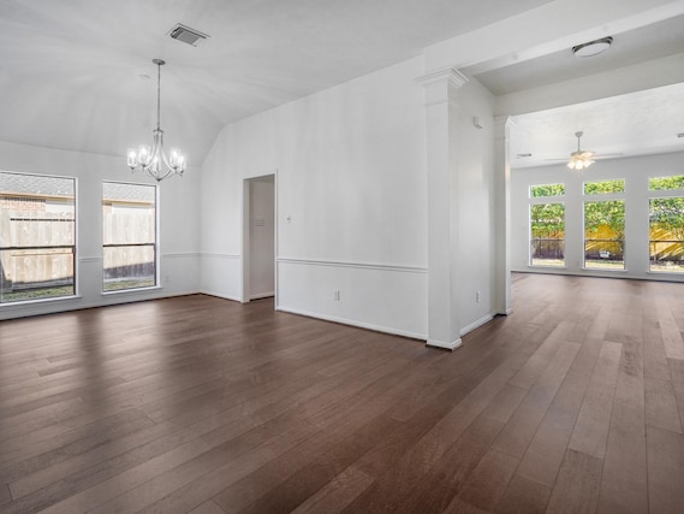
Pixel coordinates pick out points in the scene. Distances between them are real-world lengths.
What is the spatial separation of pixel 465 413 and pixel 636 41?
12.9 feet

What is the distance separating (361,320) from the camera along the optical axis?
4606 mm

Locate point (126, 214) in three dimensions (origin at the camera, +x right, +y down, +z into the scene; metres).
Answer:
(-3.87, -0.76, 6.45)

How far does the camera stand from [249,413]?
2416 mm

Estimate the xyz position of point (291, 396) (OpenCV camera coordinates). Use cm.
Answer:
(-37, 103, 267)

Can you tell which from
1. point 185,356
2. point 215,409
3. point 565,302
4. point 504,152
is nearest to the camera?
point 215,409

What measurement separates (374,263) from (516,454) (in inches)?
107

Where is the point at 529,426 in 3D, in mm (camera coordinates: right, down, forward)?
(1160, 1050, 2262)

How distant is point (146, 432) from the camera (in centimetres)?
217

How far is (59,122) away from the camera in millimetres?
5146

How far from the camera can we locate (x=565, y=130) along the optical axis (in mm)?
6649

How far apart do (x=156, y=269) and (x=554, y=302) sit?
7.13 m

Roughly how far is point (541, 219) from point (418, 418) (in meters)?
10.1

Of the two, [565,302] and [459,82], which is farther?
[565,302]

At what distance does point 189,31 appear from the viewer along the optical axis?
11.1ft

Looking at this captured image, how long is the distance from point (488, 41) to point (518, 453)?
11.2ft

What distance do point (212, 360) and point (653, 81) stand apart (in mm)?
5483

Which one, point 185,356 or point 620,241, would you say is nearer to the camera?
point 185,356

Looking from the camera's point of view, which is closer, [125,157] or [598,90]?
[598,90]

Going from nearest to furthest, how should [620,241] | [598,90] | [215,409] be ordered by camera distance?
1. [215,409]
2. [598,90]
3. [620,241]

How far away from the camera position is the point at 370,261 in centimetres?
447

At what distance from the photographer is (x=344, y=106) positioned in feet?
15.3

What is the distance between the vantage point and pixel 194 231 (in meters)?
7.18
